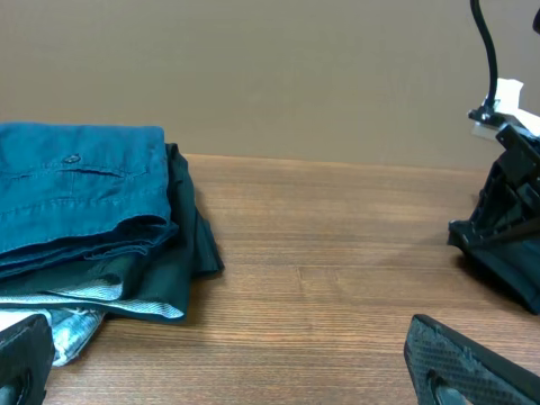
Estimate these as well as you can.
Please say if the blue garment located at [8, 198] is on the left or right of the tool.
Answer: left
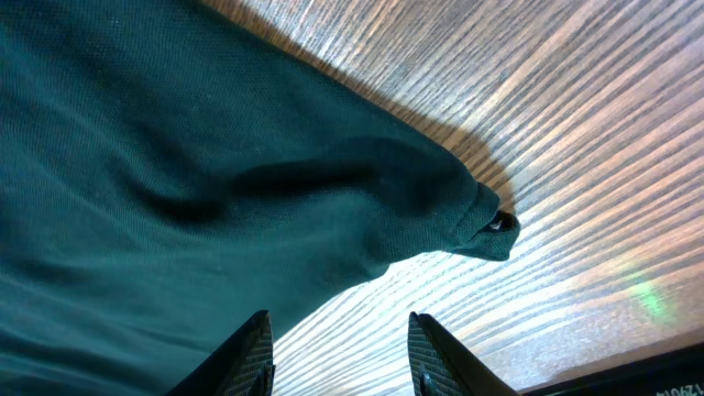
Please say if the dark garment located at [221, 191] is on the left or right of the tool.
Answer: left
